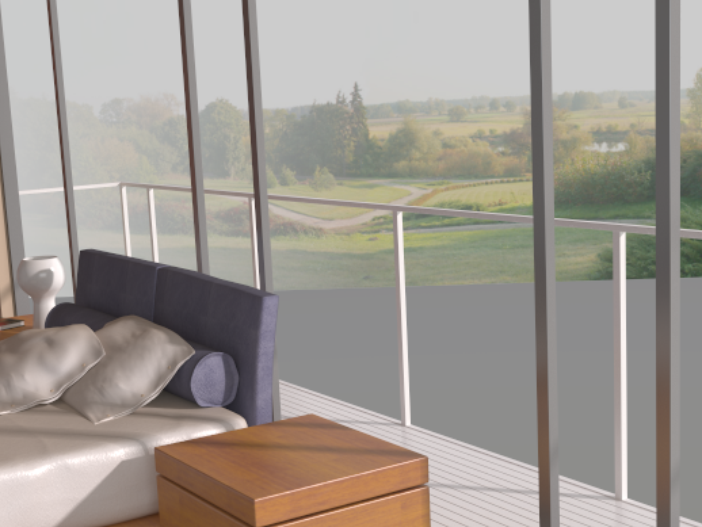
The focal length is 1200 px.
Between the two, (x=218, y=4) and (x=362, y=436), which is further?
(x=218, y=4)

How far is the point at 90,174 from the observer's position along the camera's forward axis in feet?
81.3

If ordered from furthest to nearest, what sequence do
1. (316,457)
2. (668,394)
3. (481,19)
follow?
(481,19) → (316,457) → (668,394)

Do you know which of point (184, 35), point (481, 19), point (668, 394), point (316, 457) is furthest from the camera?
point (481, 19)

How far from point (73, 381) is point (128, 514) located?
0.67m

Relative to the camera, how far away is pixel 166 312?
4.56 m

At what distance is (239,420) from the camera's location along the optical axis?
12.8 feet

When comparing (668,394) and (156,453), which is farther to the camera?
(156,453)

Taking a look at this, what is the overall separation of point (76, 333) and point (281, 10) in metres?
20.3

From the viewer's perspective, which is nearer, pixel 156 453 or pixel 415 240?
pixel 156 453

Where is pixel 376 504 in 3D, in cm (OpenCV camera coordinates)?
(7, 66, 329)

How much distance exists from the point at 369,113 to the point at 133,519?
20.7 metres

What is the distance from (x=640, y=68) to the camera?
23.3m

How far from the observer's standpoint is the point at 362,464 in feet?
10.9

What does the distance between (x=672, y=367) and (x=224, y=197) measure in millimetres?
21768

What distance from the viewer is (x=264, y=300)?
13.0 ft

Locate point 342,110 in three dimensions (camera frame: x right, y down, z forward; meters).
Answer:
(-0.18, -3.04, 24.04)

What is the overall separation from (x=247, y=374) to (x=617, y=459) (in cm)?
140

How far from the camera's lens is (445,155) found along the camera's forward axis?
78.6 feet

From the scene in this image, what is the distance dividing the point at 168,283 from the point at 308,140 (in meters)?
19.8

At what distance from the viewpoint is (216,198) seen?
2458 centimetres

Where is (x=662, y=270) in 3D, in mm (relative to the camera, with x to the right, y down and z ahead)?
(796, 18, 3092)

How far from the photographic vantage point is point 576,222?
4.38m
